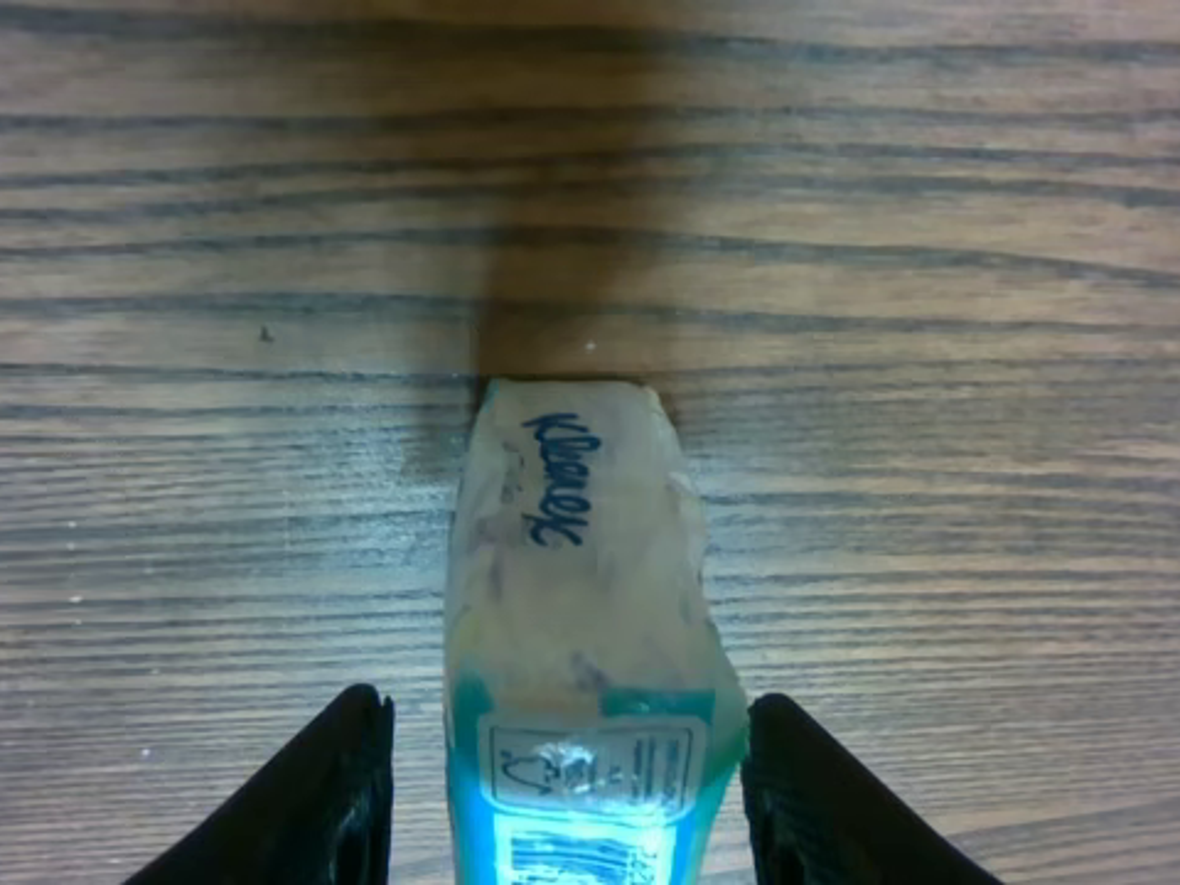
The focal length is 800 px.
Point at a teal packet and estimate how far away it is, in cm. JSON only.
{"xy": [593, 699], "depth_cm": 7.2}
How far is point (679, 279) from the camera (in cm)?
10.0
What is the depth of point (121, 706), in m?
0.134
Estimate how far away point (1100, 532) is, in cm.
12.8
